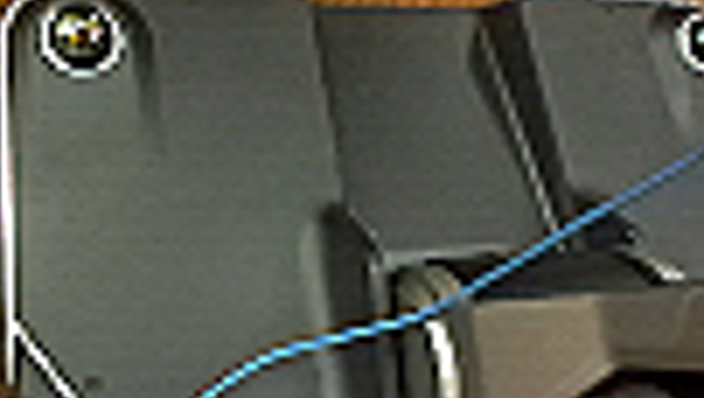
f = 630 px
### Given pixel (177, 178) and pixel (87, 373), return the one closer to the camera.
pixel (87, 373)

### Find the depth of pixel (87, 310). Measure in inches. Leave out the unit.
14.9

### What depth does the camera see pixel (268, 101) at? Measure in inches. Leave out the unit.
18.3

### Judging by depth only, is pixel (73, 87) nearer to the viewer than pixel (477, 150)?
yes

### What depth would a depth sensor at the camera report for pixel (87, 205)? Measure in inches. Leave out the unit.
15.7

